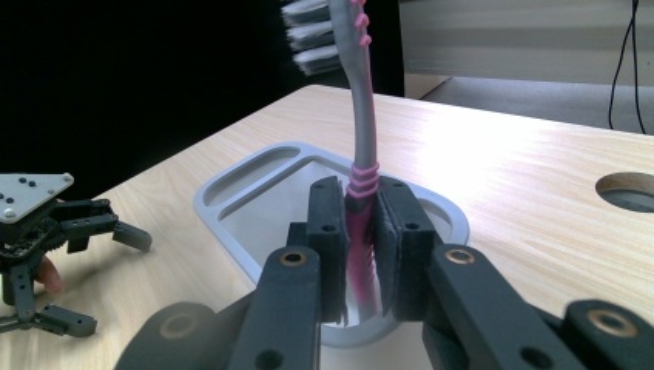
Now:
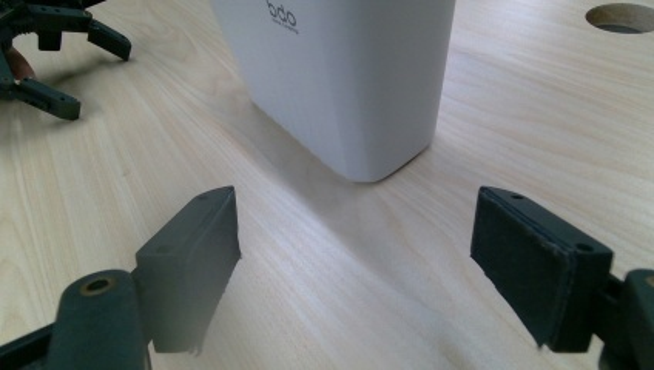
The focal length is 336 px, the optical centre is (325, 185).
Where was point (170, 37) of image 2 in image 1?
[189, 222]
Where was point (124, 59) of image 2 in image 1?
[145, 251]
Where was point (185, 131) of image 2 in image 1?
hidden
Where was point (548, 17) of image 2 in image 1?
[557, 191]
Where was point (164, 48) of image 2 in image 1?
[182, 236]
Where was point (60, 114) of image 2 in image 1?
[76, 334]
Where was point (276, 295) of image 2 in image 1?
out of view
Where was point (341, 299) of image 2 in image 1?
out of view
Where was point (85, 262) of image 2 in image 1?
out of view
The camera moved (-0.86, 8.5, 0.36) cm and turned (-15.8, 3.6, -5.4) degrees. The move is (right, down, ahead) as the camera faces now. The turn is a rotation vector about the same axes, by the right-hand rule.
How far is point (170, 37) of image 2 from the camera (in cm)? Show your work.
Same point in image 1: (189, 222)
Lens distortion: small
Corrected for the turn = (189, 222) rotated by (15.8, -3.6, 5.4) degrees = (163, 114)
Disparity in y = 114 − 37 = 77 px
Pixels from centre = 114 − 185 = -71 px
Depth = (focal length × move down − pixels from centre × move ahead) / disparity = (336 × 8.5 − (-71) × 0.36) / 77 = (2856 − (-25.56)) / 77 = 2881.56 / 77 = 37.4 cm
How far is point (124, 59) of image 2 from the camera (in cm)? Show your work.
Same point in image 1: (145, 251)
Lens distortion: small
Corrected for the turn = (145, 251) rotated by (15.8, -3.6, 5.4) degrees = (117, 140)
Disparity in y = 140 − 59 = 81 px
Pixels from centre = 140 − 185 = -45 px
Depth = (focal length × move down − pixels from centre × move ahead) / disparity = (336 × 8.5 − (-45) × 0.36) / 81 = (2856 − (-16.2)) / 81 = 2872.2 / 81 = 35.5 cm
